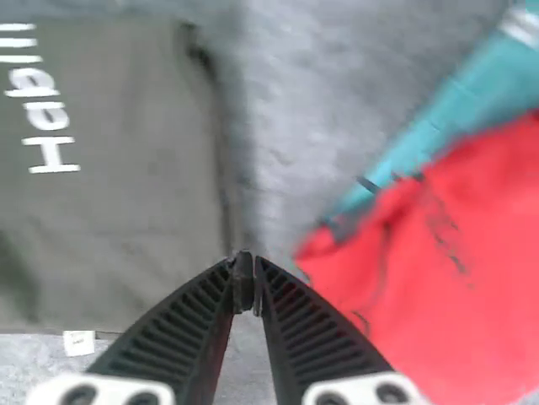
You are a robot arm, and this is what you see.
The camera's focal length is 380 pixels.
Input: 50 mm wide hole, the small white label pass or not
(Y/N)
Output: Y
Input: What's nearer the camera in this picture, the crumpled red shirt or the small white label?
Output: the crumpled red shirt
